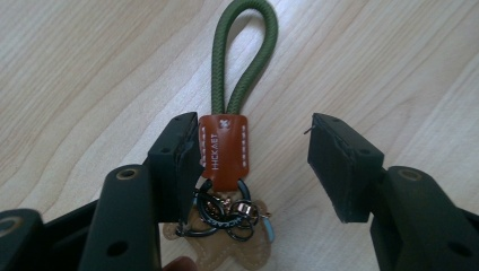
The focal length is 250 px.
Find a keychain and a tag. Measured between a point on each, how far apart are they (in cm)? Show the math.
Keychain: pixel (228, 228), depth ≈ 12.6 cm
Tag: pixel (224, 128), depth ≈ 12.5 cm
Offset across the image ≈ 5.2 cm
Depth offset = 12.6 − 12.5 = 0.1 cm
Distance = √(offset across the image² + depth offset²) = √(5.2² + 0.1²) = 5.2 cm
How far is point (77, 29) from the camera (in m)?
0.139
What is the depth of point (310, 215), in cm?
13.6
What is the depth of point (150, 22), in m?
0.139
